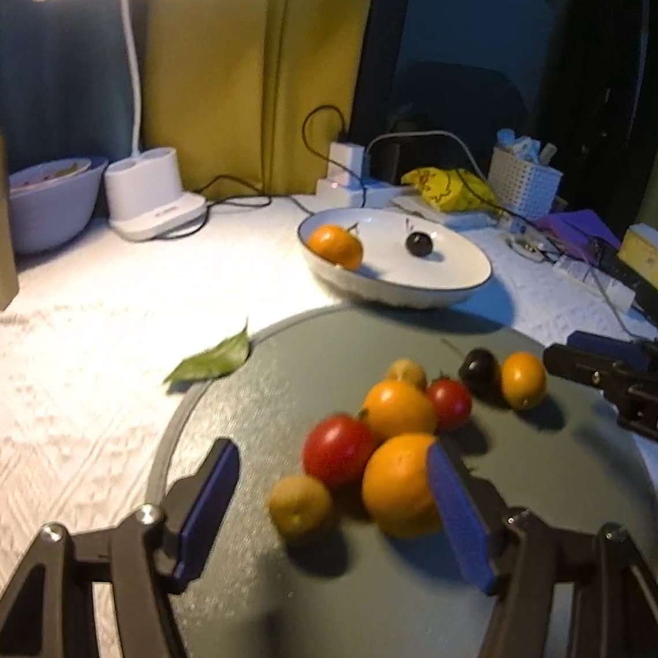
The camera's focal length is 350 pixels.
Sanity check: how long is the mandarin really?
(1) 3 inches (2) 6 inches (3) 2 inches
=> 3
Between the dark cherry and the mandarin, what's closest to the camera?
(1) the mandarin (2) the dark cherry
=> 1
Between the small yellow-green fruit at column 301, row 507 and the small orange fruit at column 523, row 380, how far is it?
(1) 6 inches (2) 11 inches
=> 1
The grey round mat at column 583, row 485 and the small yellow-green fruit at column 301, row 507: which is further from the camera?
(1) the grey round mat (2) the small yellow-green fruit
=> 1
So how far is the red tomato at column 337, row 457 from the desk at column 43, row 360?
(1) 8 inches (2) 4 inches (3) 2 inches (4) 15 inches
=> 1
